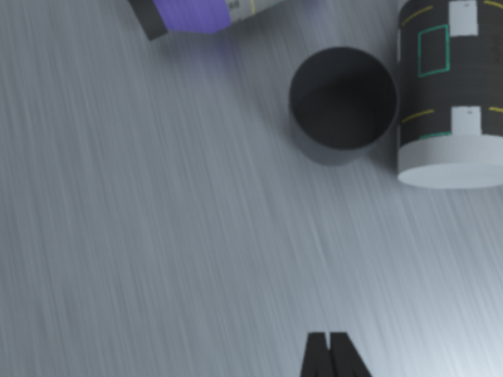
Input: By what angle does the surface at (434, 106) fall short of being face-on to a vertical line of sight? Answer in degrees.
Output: 41 degrees
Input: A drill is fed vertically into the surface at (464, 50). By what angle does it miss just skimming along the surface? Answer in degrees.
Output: 77 degrees
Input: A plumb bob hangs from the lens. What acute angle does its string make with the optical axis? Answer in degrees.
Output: 11 degrees
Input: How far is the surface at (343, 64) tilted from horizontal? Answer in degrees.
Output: 87 degrees
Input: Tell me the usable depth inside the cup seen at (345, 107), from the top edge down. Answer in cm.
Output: 4.6 centimeters
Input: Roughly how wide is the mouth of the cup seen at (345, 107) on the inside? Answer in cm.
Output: 5.8 centimeters
